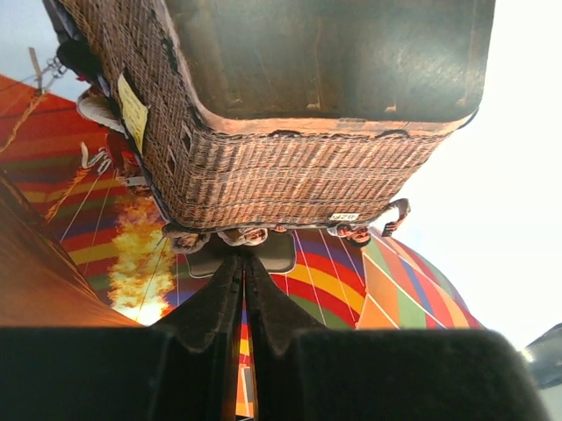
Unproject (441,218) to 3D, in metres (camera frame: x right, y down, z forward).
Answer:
(0.071, 0.004, 0.174)

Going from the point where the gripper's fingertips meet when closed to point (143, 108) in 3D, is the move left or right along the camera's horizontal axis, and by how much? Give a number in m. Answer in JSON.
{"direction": "left", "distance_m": 0.020}

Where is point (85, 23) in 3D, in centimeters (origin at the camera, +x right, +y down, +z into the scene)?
(-4.3, -4.2, 8.0)

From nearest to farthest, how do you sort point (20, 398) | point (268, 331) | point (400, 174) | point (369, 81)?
point (20, 398)
point (268, 331)
point (369, 81)
point (400, 174)

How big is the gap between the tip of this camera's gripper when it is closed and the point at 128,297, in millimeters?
51

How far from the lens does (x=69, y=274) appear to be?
0.439 feet

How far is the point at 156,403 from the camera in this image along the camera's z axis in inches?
1.35

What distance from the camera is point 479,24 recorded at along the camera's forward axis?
105 mm

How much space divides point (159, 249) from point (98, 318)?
0.05 meters

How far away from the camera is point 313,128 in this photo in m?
0.11

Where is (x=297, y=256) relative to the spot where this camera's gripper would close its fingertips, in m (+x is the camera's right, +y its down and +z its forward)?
(0.022, 0.000, 0.007)

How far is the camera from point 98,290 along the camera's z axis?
5.72 inches

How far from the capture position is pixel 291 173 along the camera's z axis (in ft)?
0.40

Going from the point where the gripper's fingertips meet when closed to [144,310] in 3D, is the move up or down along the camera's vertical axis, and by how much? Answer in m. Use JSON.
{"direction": "down", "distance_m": 0.024}

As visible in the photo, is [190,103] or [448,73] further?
[448,73]

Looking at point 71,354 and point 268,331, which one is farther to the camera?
point 268,331

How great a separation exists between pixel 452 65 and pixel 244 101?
0.06m

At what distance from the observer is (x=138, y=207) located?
121 mm

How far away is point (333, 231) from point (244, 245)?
35mm

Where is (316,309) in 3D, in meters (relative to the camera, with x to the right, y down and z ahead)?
(0.016, 0.046, 0.178)

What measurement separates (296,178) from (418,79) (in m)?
0.04

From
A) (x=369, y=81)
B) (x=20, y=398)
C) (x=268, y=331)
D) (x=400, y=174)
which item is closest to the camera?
(x=20, y=398)

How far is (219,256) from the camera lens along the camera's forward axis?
0.14 m

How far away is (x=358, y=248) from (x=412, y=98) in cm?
7.2

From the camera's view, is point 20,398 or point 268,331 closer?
point 20,398

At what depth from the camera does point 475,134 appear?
5.47 inches

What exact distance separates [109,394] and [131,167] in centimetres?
9.2
